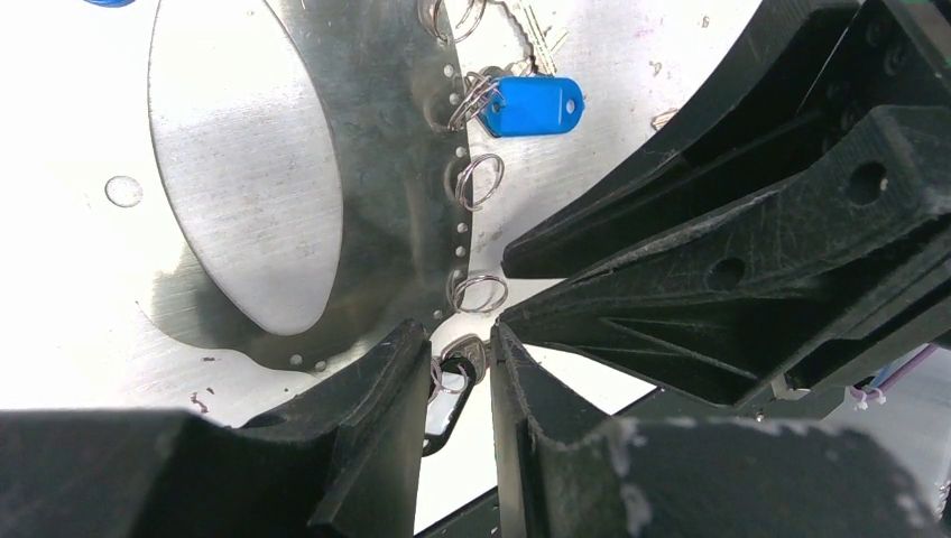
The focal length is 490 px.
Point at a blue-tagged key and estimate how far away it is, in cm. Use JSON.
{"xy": [536, 105], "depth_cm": 18.9}
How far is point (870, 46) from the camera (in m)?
0.103
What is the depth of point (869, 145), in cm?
8.4
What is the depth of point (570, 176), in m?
0.214
